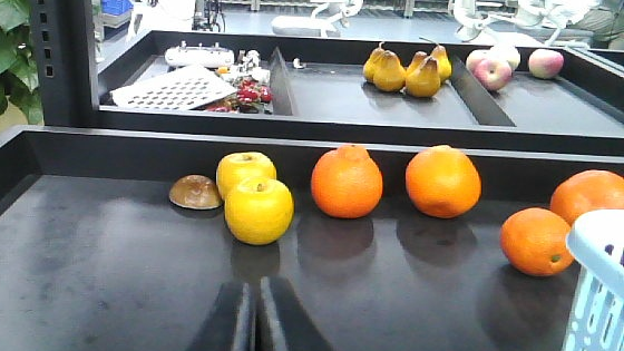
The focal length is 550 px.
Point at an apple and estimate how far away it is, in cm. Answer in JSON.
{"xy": [546, 62], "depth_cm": 139.8}
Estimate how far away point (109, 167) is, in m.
0.809
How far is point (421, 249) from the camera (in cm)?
67.6
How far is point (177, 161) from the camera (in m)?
0.799
